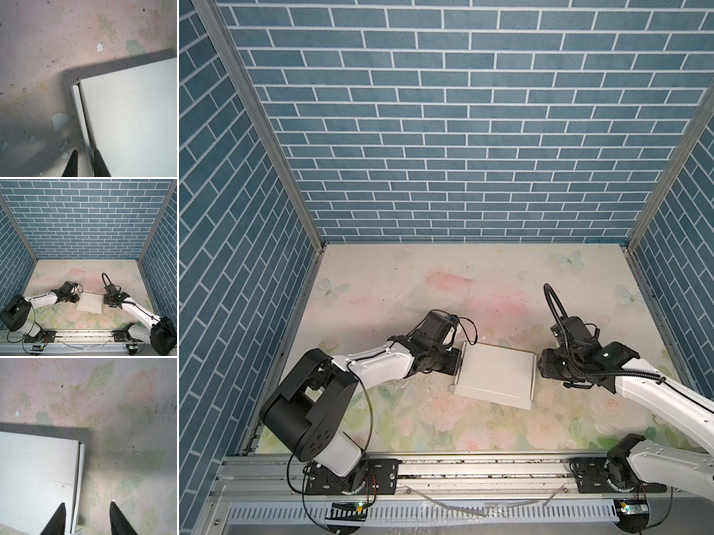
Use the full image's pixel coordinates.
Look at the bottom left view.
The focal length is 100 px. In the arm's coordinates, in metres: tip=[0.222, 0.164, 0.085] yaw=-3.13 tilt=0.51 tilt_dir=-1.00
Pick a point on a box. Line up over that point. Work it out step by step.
Box: pixel (28, 472)
Going straight down, the gripper lands at: (98, 481)
Error right in the image ≈ -0.110 m
Error up in the image ≈ 0.014 m
Image right, in the arm's axes = (cos(yaw), sin(yaw)) = (cos(-3.13), sin(-3.13)) = (-1.000, -0.012)
Image up, in the arm's axes = (-sin(yaw), cos(yaw)) = (0.012, -1.000)
Move = error right · image right + error up · image up = -0.110 · (-1.000, -0.012) + 0.014 · (0.012, -1.000) = (0.110, -0.013) m
Target = tip + move = (0.222, 0.164) + (0.110, -0.013) = (0.332, 0.151) m
Length of the move = √(0.110² + (-0.013)²) = 0.111 m
Lined up to begin with (within 0.02 m)? 0.111 ≥ 0.02, so no
